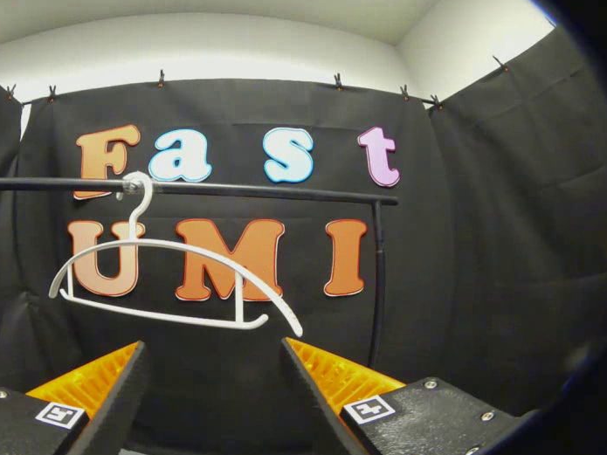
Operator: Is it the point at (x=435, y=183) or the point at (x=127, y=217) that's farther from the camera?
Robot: the point at (x=435, y=183)
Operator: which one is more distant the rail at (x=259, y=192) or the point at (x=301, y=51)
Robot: the point at (x=301, y=51)
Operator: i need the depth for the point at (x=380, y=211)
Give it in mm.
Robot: 520 mm
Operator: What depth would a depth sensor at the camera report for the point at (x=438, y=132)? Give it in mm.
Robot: 1329 mm
